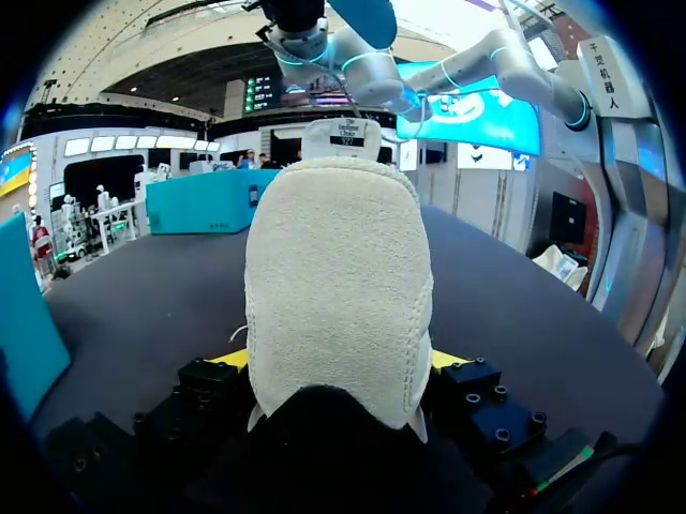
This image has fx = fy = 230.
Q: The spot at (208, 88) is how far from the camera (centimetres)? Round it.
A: About 419 centimeters.
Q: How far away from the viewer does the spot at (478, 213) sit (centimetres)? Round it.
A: About 358 centimeters.
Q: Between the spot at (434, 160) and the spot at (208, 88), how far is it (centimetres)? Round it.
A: About 655 centimeters.
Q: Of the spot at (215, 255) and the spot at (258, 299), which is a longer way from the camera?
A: The spot at (215, 255).
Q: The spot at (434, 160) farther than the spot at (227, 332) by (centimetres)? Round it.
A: About 449 centimeters.
